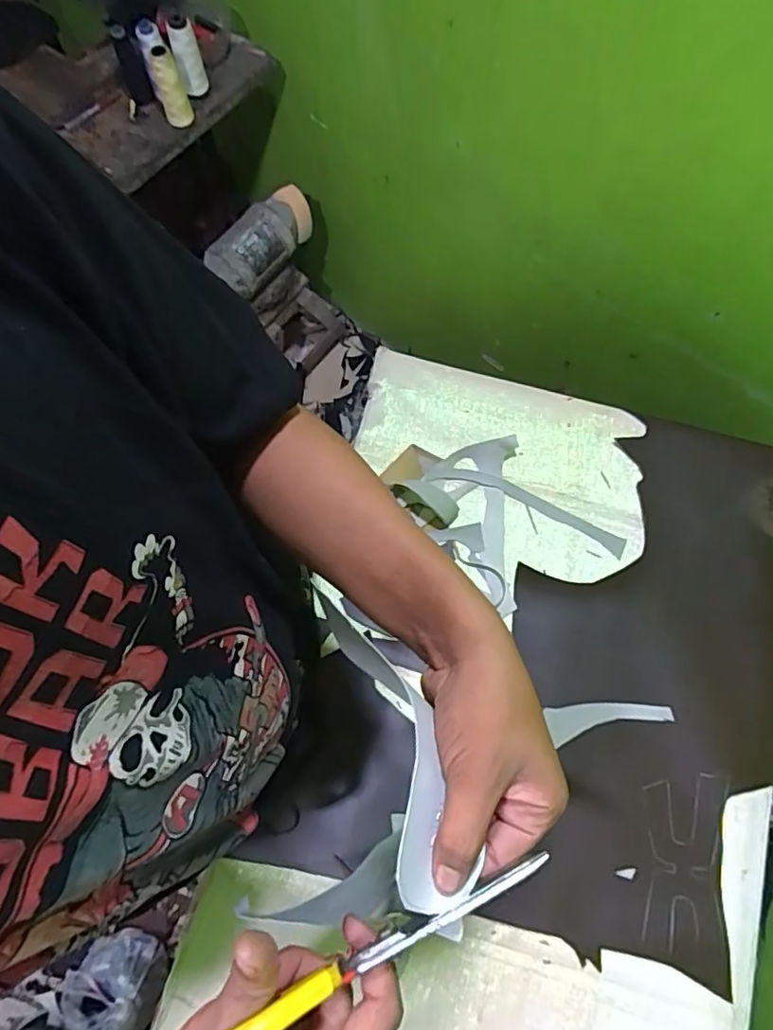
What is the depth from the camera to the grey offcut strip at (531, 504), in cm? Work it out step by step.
Opposite edges: (435, 469), (625, 548)
Actual span across the view ≈ 28.2 cm
Span in the image = √((625 - 435)² + (548 - 469)²) = 206 px
Focal length ≈ 580 px
Distance = focal length · actual span / span in the image = 580 · 28.2 / 206 = 79.4 cm
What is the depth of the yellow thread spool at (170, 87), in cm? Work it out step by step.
Opposite edges: (154, 46), (184, 128)
Actual span across the view ≈ 15.0 cm
Span in the image = √((184 - 154)² + (128 - 46)²) = 87 px
Distance = focal length · actual span / span in the image = 580 · 15.0 / 87 = 100.0 cm
